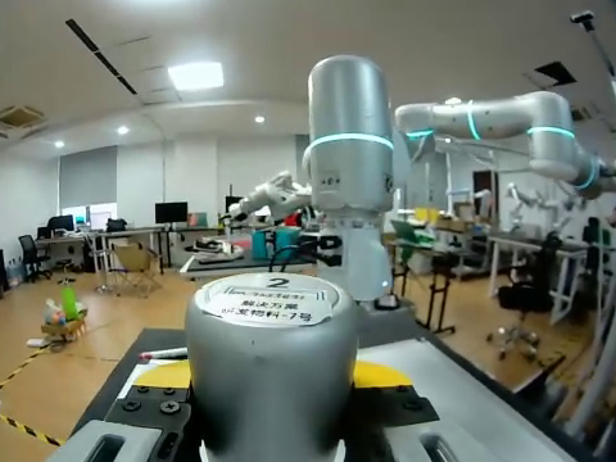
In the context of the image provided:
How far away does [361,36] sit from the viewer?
205.5cm

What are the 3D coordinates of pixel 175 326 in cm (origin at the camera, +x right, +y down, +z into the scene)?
(-122.1, 88.8, 219.6)

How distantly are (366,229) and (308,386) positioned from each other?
0.24 m

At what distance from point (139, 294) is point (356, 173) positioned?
3.60 meters

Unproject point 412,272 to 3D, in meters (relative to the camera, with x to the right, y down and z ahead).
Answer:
(1.555, 0.594, 3.780)

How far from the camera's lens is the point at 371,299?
28.0 cm

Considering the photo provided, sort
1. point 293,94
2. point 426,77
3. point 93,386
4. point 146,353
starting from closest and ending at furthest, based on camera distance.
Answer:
point 146,353
point 93,386
point 426,77
point 293,94

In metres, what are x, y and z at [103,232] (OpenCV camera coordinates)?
(-3.524, -0.016, 3.744)

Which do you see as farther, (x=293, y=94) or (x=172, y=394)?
(x=293, y=94)

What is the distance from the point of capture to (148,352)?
0.43m

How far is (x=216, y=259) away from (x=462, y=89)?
3.60 m

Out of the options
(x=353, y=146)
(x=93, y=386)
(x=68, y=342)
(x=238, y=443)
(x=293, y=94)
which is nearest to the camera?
(x=238, y=443)

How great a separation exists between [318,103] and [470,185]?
5761 mm

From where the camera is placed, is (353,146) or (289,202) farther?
(289,202)

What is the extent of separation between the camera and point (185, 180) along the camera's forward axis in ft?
14.95

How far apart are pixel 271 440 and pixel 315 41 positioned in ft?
9.35

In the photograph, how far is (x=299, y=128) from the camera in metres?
4.76

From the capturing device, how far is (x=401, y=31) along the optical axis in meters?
1.89

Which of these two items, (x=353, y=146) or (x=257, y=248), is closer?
(x=353, y=146)

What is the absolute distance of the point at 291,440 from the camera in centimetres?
6.1

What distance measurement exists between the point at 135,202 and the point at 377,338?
5.14 m

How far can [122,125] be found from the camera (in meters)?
3.36

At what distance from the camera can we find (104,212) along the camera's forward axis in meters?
4.13
